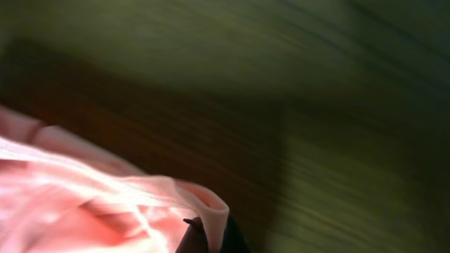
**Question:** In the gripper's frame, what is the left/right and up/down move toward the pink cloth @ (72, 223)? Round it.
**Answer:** 9 cm to the left / 4 cm down

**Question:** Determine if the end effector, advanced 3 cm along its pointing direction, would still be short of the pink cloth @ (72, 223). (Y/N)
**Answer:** Y

